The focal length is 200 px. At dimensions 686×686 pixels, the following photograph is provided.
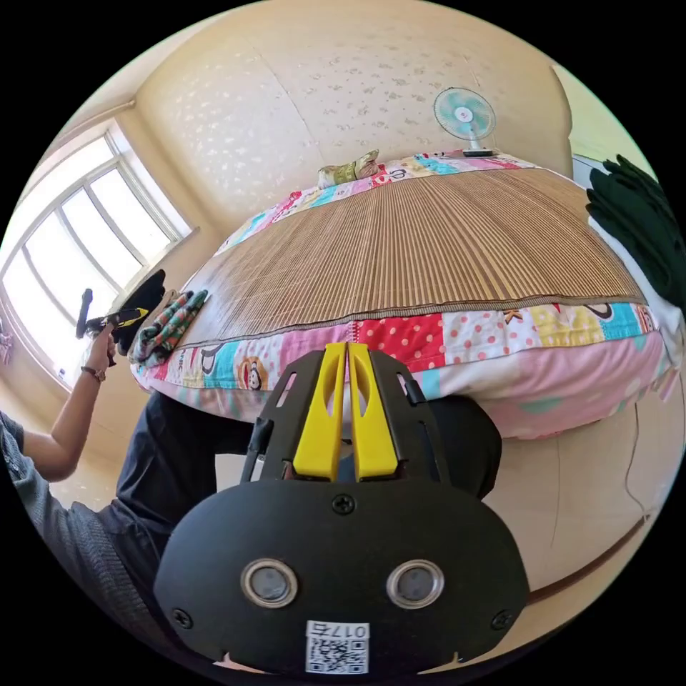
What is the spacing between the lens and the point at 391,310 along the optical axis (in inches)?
11.92

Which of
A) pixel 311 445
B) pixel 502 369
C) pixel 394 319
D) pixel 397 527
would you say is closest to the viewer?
pixel 397 527

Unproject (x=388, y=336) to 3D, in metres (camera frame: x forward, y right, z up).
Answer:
(0.285, 0.064, 0.021)

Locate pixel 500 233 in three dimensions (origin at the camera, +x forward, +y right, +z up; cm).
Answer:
(32.8, 36.0, 27.0)

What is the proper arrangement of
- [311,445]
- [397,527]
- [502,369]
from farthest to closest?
1. [502,369]
2. [311,445]
3. [397,527]

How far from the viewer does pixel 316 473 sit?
5.8cm

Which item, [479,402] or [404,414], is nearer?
[404,414]

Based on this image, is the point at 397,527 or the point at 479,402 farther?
the point at 479,402

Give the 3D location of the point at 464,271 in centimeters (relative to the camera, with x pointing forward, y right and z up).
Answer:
(30.4, 21.5, 14.2)

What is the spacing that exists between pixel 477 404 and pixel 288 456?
279 millimetres

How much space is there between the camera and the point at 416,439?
0.066 metres

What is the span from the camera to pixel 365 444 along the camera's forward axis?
0.066 m

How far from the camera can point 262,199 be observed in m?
1.563

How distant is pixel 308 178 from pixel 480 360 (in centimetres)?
209.3

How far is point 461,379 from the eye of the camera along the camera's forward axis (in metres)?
0.228

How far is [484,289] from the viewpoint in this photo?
267 millimetres

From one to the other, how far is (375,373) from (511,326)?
0.828 ft

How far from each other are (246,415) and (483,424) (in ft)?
1.363

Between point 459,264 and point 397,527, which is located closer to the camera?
point 397,527

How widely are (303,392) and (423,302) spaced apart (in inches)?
10.54

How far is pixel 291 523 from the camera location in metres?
0.039

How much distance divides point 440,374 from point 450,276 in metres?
0.179

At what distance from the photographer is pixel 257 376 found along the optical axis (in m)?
0.351
